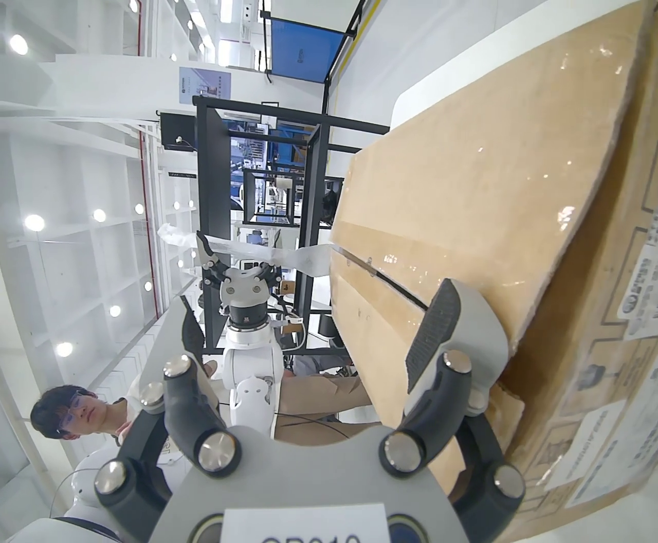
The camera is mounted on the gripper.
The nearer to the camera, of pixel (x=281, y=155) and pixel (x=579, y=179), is pixel (x=579, y=179).
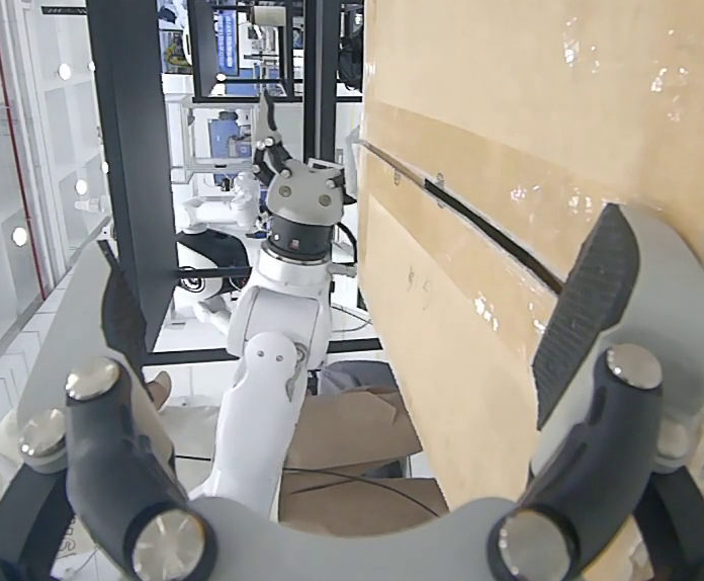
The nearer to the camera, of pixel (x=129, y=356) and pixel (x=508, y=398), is pixel (x=129, y=356).
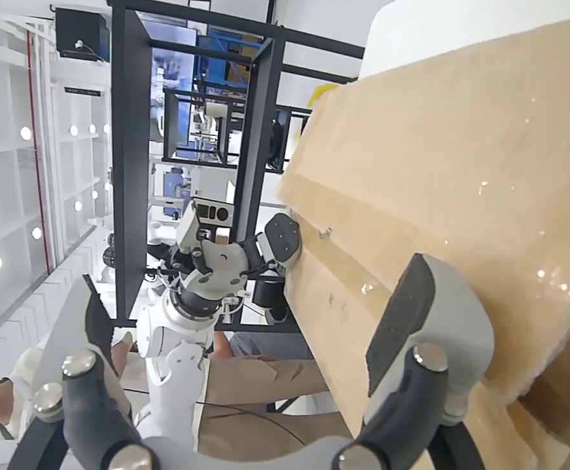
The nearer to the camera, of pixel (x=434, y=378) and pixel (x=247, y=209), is pixel (x=434, y=378).
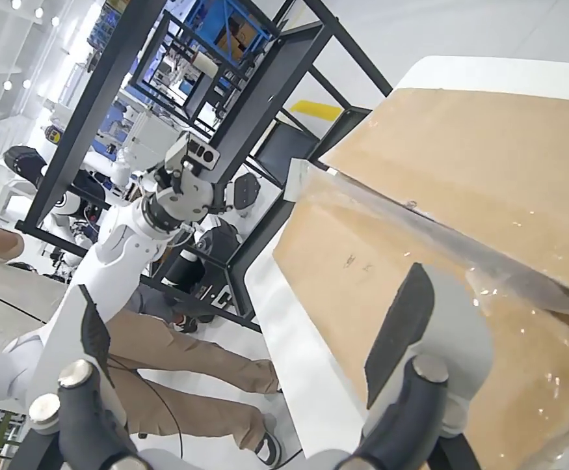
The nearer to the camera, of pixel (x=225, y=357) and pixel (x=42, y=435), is pixel (x=42, y=435).
